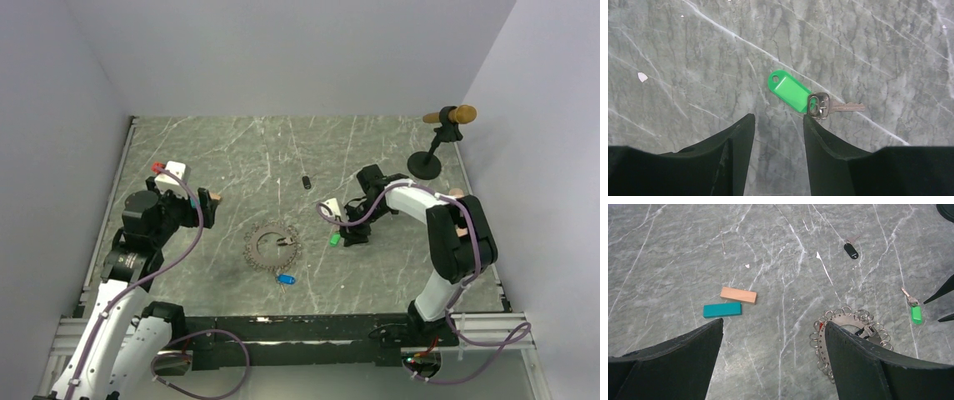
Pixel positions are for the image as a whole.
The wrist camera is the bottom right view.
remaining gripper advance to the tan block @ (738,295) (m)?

0.169 m

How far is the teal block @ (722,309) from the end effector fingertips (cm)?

24.4 cm

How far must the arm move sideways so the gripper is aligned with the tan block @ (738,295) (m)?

Left 0.085 m

